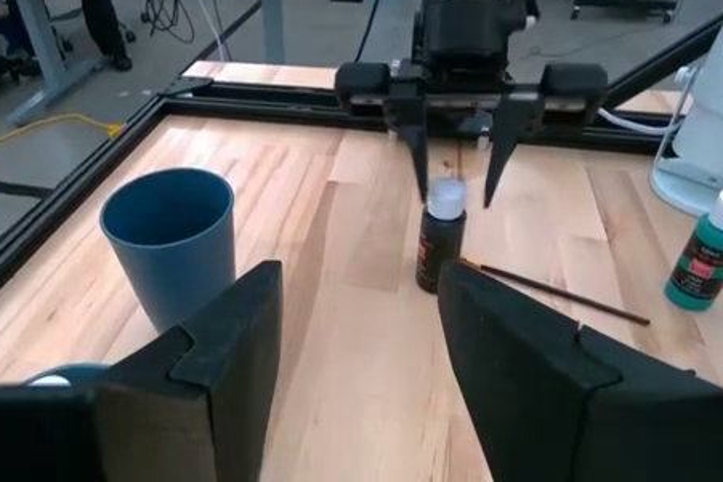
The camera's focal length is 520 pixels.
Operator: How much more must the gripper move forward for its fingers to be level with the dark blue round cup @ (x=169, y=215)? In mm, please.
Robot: 252
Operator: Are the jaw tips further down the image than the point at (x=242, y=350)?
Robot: no
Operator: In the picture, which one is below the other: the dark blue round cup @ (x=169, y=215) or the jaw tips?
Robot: the jaw tips
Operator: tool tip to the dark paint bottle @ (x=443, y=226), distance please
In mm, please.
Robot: 295
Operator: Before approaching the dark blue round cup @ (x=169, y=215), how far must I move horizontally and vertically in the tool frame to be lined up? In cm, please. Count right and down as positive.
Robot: [-11.8, 8.5]
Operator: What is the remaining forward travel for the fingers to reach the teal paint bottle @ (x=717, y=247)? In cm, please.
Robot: 24.4
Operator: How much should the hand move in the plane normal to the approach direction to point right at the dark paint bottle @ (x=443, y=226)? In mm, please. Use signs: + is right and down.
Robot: [84, 98]
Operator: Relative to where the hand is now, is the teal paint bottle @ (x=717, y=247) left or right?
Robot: right
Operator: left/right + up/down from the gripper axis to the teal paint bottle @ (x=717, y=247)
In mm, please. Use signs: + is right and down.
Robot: [281, 106]
